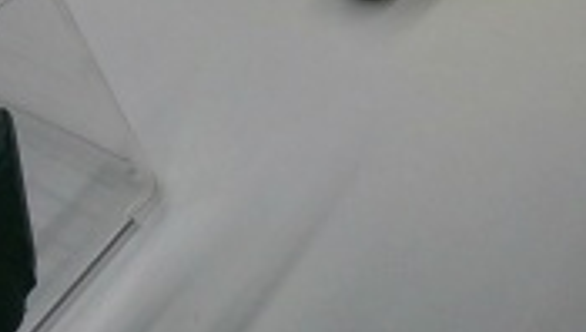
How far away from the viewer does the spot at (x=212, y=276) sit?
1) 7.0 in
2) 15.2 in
1) 7.0 in
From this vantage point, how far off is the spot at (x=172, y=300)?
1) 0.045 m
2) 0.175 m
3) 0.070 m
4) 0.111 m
2) 0.175 m
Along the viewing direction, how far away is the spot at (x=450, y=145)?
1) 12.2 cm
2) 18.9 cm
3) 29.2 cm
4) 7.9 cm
2) 18.9 cm
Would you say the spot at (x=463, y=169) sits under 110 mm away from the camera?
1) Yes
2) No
2) No
